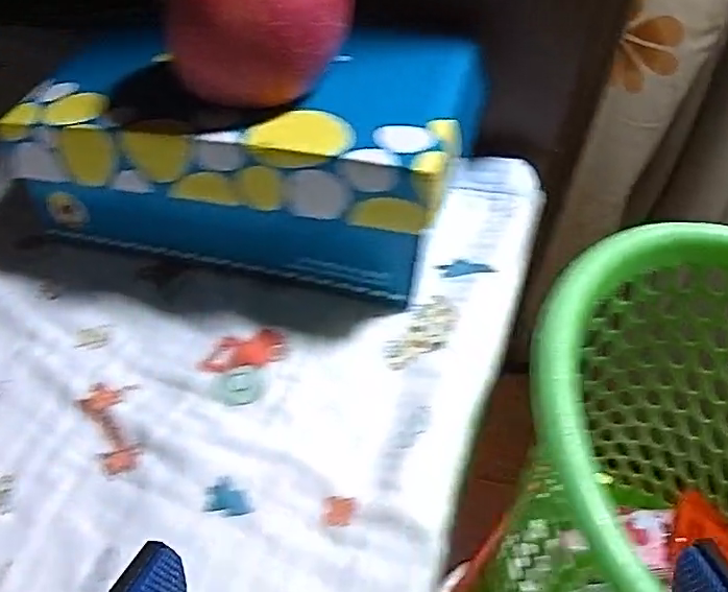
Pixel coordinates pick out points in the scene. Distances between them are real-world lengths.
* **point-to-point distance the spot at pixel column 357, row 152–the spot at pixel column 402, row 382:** 10.0 centimeters
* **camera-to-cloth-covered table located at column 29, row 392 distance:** 26.8 centimeters
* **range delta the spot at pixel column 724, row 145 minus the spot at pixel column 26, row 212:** 28.7 centimeters
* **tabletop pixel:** column 259, row 486
